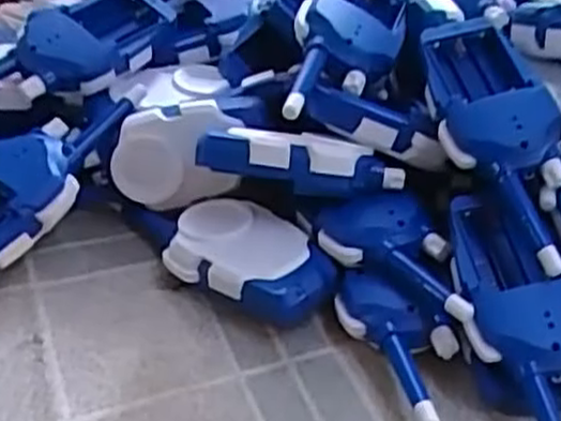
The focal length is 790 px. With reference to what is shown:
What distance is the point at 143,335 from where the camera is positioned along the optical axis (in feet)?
1.45

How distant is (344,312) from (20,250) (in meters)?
0.18

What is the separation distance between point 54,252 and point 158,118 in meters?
0.10

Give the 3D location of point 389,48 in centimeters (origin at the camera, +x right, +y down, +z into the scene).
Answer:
(6.3, -9.2, 44.4)

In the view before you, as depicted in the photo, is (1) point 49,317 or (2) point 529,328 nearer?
(2) point 529,328

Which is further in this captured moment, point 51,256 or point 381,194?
point 51,256

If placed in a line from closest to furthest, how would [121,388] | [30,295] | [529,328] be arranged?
[529,328], [121,388], [30,295]

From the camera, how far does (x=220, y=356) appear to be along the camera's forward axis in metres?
0.43

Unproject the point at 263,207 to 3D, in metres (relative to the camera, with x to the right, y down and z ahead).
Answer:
(-0.009, -0.002, 0.473)

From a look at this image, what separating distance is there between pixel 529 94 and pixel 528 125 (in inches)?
0.68

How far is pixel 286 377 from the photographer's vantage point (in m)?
0.42

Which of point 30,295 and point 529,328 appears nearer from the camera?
point 529,328

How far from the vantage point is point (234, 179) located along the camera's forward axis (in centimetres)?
47.4

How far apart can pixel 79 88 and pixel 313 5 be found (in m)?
0.16

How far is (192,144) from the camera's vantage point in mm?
459

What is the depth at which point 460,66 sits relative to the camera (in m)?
0.44

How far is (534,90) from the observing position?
402 mm

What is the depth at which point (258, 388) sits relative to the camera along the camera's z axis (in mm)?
415

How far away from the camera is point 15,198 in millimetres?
442

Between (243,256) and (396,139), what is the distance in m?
0.11

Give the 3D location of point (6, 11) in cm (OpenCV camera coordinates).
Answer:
(-21.7, -16.0, 65.6)

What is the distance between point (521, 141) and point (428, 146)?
0.189ft

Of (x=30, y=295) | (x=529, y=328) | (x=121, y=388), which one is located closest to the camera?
(x=529, y=328)
